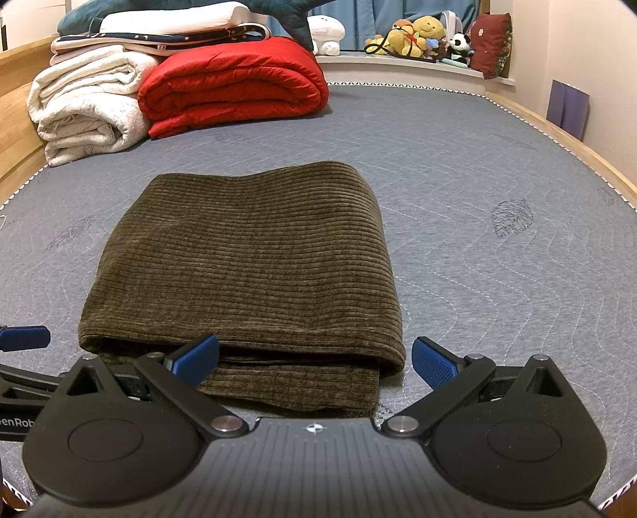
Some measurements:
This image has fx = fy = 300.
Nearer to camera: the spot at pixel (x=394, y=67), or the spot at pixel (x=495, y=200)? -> The spot at pixel (x=495, y=200) is closest.
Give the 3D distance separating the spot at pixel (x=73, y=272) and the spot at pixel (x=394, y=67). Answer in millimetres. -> ~1421 millimetres
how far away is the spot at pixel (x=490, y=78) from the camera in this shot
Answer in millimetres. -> 1062 millimetres from the camera.
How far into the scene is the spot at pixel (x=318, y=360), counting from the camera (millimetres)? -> It's 212 millimetres away.
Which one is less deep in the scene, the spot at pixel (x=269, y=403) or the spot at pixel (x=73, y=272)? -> It's the spot at pixel (x=269, y=403).
